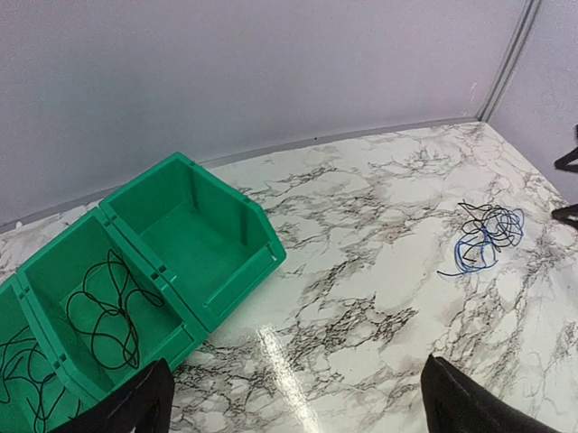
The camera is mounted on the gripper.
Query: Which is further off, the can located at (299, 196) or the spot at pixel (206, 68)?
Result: Can't see any can
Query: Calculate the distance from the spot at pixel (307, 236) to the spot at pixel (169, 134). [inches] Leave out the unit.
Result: 9.9
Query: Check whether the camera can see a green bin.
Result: Yes
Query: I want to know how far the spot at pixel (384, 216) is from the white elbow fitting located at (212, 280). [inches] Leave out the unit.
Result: Not found
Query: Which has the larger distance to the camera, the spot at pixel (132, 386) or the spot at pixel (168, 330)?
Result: spot at pixel (168, 330)
